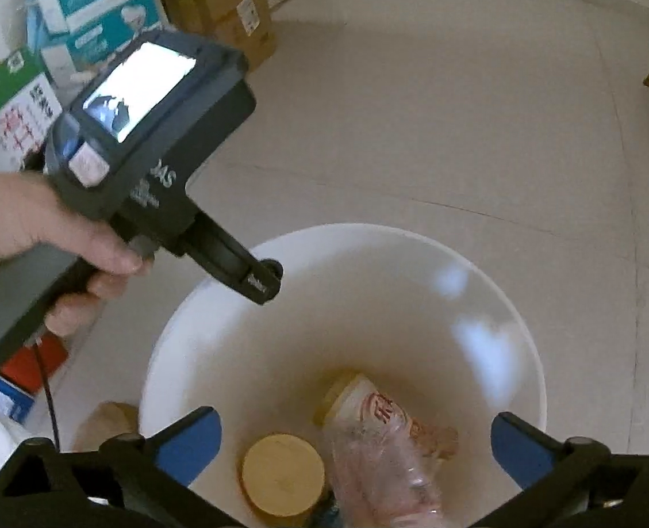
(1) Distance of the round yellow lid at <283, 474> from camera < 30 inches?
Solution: yes
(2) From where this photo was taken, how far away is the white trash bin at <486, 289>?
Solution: 10.2 inches
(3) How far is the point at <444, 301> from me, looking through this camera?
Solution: 11.8 inches
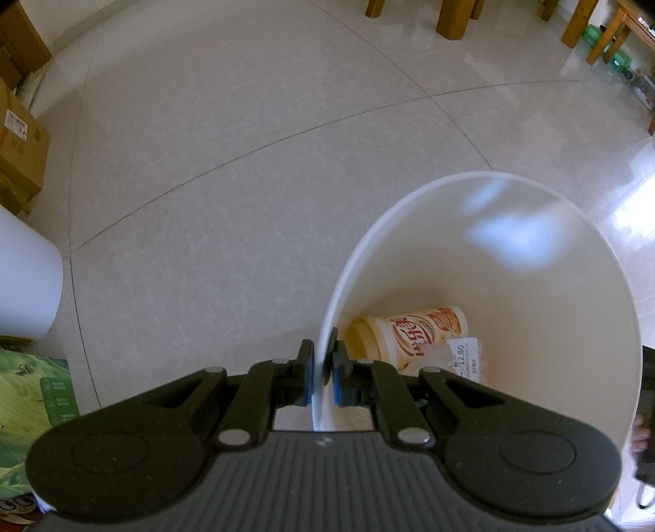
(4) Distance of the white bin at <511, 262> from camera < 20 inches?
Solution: yes
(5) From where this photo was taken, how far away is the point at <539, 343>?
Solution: 9.2 inches
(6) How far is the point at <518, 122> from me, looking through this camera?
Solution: 20.5 inches
